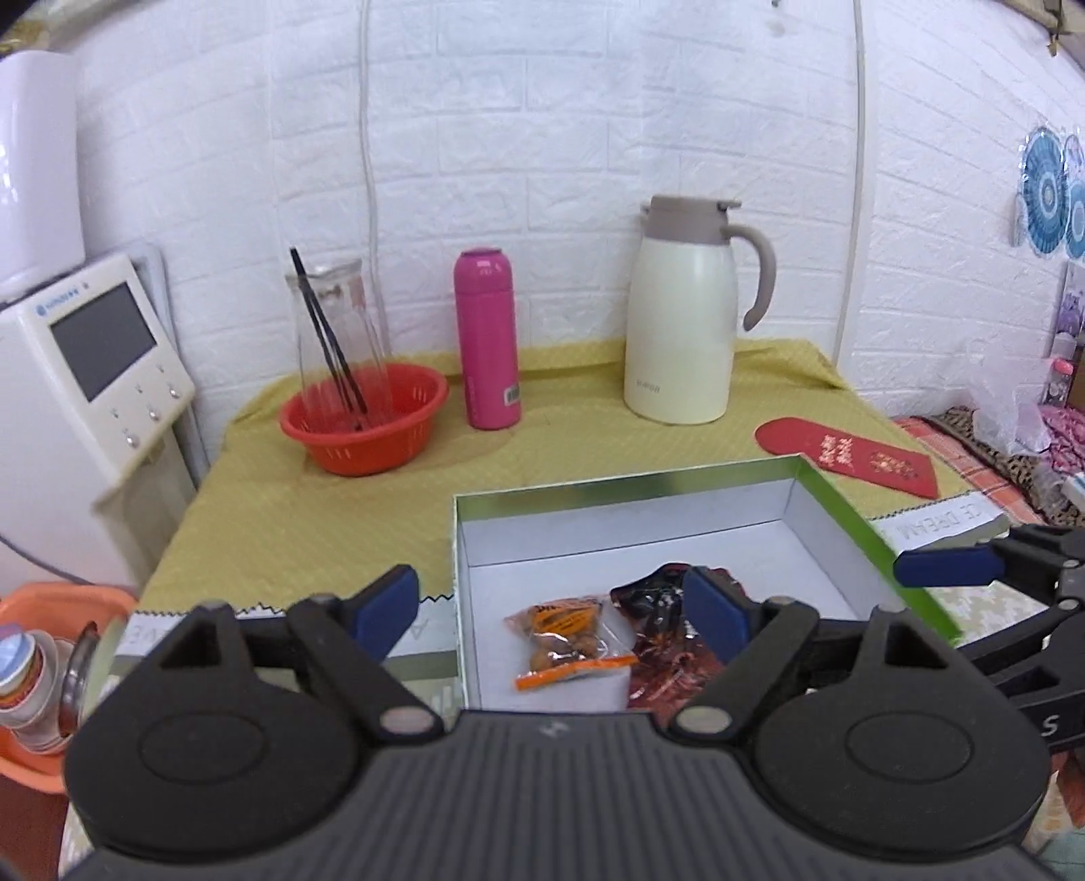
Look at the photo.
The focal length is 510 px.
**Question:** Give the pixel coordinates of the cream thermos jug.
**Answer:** column 685, row 305

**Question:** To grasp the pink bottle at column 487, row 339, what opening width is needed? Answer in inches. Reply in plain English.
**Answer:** To grasp the pink bottle at column 487, row 339, the gripper must open about 2.4 inches.

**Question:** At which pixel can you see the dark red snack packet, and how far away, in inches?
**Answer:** column 662, row 648, 11.4 inches

